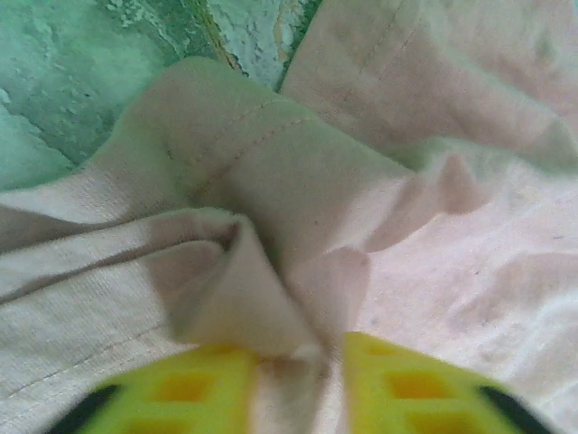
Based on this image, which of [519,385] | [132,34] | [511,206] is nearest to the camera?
[132,34]

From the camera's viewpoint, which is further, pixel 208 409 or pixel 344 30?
pixel 344 30

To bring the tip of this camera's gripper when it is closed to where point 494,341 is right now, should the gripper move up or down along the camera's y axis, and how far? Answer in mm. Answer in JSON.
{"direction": "down", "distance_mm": 24}

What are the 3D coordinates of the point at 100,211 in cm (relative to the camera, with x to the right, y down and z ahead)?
(-4.1, -0.1, 7.5)

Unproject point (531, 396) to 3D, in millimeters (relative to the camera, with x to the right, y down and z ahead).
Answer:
(139, 104, 204)

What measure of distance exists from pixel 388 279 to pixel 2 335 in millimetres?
109

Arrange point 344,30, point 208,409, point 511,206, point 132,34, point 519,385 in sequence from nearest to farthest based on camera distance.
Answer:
point 208,409, point 132,34, point 344,30, point 511,206, point 519,385

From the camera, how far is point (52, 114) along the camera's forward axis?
0.07 meters

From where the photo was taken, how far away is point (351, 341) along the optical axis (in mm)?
83

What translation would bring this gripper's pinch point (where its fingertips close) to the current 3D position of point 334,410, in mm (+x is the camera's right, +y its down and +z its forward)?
(10, 17, 2)

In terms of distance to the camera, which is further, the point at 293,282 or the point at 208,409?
the point at 293,282

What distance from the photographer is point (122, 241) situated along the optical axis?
78mm

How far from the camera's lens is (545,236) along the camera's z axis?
159mm

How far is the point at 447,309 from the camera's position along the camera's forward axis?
0.14 meters

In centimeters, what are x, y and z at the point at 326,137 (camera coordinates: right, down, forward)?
(0.8, -1.8, 8.2)

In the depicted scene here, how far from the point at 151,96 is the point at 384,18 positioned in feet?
0.24

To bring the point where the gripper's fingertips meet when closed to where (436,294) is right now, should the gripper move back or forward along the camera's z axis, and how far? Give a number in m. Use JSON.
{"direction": "forward", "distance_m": 0.046}

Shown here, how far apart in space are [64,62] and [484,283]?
0.16 meters

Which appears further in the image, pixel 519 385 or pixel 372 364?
pixel 519 385

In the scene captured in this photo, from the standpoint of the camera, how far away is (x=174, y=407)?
58mm

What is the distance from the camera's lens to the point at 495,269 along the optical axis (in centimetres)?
15.3

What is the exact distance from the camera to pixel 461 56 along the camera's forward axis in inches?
4.79

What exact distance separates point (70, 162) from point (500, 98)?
0.465 ft

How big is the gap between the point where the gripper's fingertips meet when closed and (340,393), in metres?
0.02

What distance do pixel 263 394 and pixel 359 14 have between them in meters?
0.11

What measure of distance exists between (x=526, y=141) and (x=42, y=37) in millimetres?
162

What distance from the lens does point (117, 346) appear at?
0.09 meters
